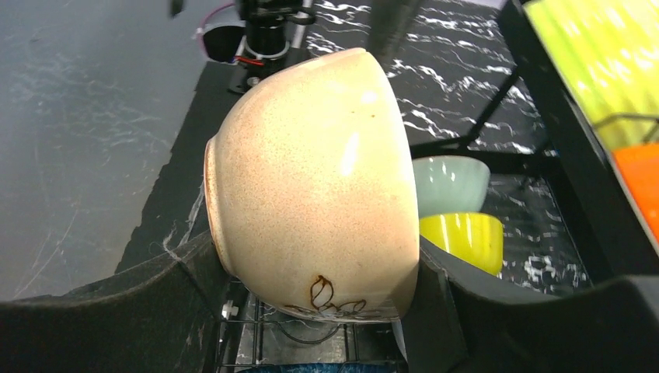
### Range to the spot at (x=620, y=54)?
16.1 centimeters

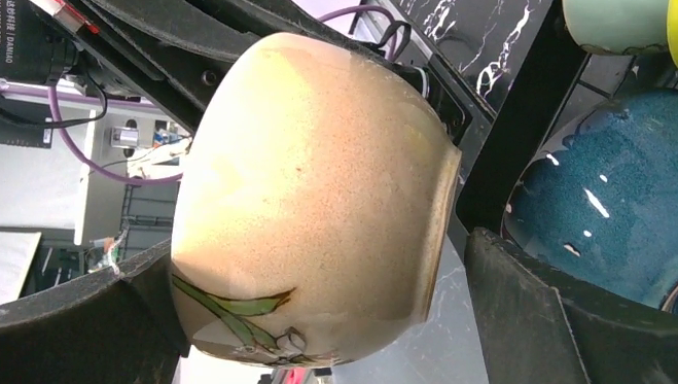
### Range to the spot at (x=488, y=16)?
43.9 centimeters

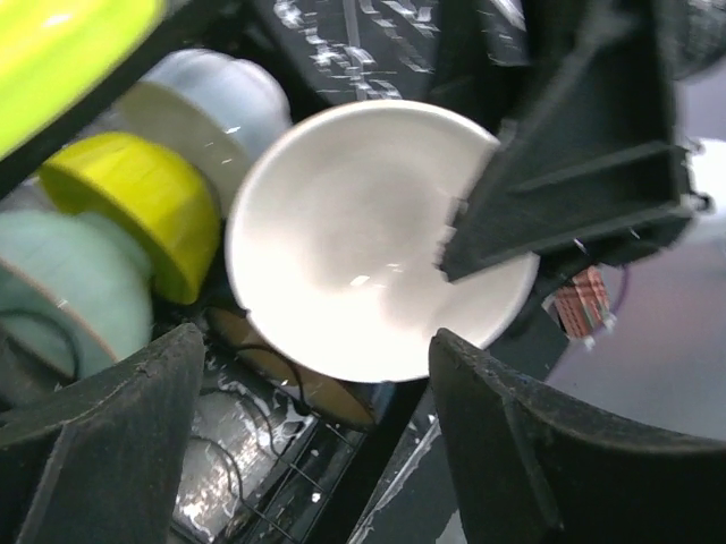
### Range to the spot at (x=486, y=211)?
16.9 centimeters

